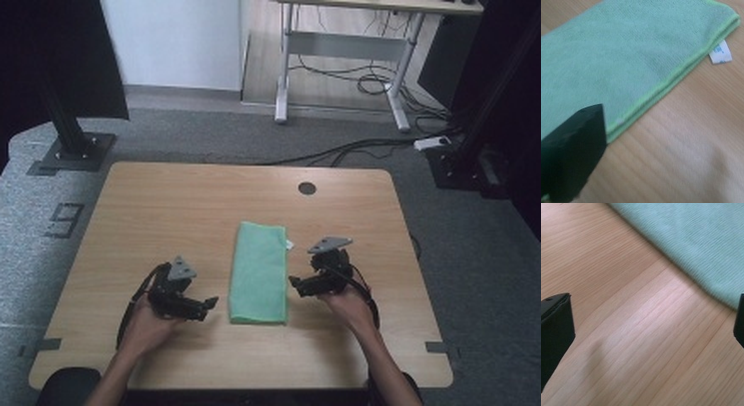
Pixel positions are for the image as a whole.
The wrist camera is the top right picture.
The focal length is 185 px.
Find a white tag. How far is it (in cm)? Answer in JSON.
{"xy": [721, 54], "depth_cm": 17.8}
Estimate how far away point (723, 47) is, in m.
0.18
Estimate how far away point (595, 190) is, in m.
0.12
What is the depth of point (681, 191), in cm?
12.6
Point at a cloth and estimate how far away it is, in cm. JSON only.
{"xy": [595, 63], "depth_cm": 17.0}
